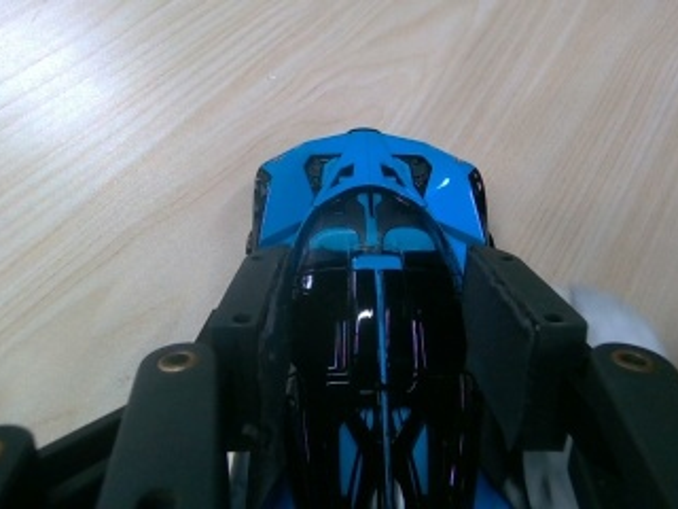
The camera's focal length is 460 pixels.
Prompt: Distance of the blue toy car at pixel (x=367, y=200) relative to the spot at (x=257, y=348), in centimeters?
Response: 6.0 cm

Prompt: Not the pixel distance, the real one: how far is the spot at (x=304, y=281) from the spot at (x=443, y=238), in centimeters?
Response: 3.6 cm

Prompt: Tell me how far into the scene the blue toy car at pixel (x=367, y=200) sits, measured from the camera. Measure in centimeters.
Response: 11.9 cm

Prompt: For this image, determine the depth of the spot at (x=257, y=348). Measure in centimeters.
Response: 7.0 cm

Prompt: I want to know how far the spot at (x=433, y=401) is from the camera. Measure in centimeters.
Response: 8.4 cm

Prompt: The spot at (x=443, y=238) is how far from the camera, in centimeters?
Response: 11.0 cm

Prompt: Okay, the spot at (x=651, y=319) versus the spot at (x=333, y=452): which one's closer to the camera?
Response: The spot at (x=333, y=452)

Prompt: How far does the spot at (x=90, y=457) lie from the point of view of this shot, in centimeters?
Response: 6.3 cm

